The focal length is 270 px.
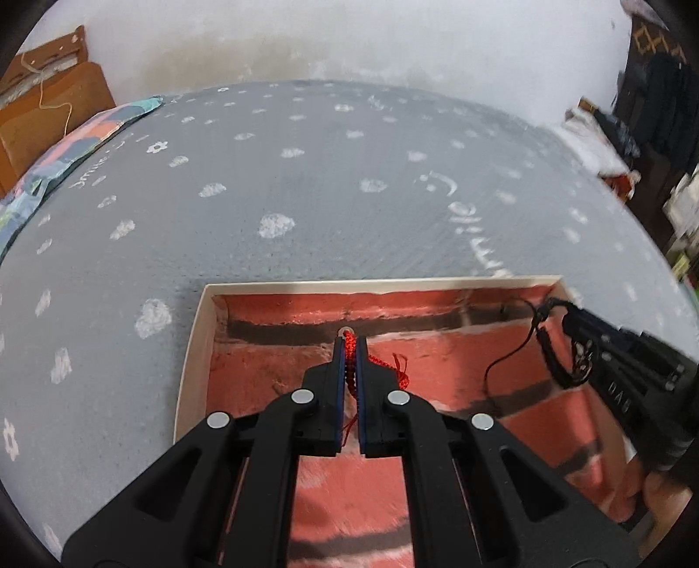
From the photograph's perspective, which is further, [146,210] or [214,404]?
[146,210]

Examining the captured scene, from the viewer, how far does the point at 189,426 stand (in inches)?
4.86

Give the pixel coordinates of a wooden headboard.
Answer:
[39, 109]

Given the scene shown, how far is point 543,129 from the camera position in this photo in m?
1.003

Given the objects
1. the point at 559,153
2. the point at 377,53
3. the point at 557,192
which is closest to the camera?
the point at 557,192

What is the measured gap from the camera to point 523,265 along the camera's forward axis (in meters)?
0.269

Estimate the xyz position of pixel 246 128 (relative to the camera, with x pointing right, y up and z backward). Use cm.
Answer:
(-21.6, 31.7, -47.7)

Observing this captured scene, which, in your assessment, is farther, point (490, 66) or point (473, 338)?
point (490, 66)

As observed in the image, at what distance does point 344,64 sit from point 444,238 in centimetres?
104.4

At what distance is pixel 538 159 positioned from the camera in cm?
57.7

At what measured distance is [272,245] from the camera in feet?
0.840

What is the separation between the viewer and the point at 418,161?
41.7 cm

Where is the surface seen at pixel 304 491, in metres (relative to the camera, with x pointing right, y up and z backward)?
(-0.027, -0.128, -0.123)

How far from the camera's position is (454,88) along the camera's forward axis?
0.957 meters

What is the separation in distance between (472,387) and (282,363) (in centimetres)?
14.1

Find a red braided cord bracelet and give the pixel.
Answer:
[384, 365]

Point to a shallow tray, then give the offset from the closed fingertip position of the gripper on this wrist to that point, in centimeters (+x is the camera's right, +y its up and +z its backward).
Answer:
(192, 350), offset (-10.0, -1.1, -1.7)

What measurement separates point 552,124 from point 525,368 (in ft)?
5.310

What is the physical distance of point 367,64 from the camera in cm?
87.5

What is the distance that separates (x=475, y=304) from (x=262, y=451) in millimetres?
220
